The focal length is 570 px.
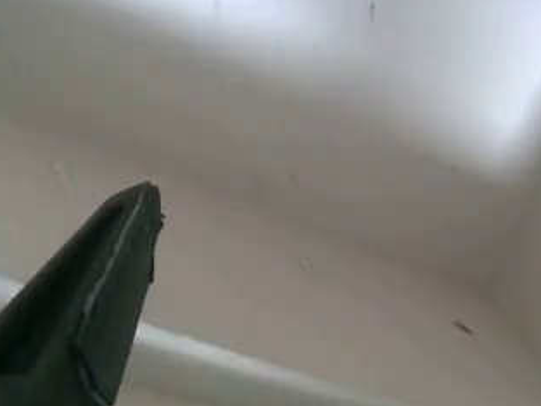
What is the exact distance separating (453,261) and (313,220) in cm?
7.9

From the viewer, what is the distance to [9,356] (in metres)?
0.081

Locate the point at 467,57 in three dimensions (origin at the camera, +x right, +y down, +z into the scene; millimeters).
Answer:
(94, -69, 262)

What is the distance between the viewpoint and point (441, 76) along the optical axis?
0.869ft

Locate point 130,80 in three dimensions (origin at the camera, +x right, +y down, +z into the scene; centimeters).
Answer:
(-6.2, -5.5, 26.6)

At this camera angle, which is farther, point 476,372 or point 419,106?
point 419,106

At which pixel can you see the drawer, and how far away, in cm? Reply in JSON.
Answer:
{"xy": [514, 171], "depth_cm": 27.9}

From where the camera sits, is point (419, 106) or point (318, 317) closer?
point (318, 317)

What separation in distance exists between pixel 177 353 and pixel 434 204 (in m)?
0.177

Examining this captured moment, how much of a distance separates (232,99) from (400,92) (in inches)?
3.12

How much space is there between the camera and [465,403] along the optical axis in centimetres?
17.5

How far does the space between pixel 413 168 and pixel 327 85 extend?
0.060 meters

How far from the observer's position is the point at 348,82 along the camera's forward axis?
26.6 centimetres

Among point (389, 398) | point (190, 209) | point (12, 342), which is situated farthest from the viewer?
point (190, 209)

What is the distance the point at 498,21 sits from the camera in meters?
0.257

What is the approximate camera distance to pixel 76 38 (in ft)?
0.857

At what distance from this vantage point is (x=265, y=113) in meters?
0.270

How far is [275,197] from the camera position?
281mm
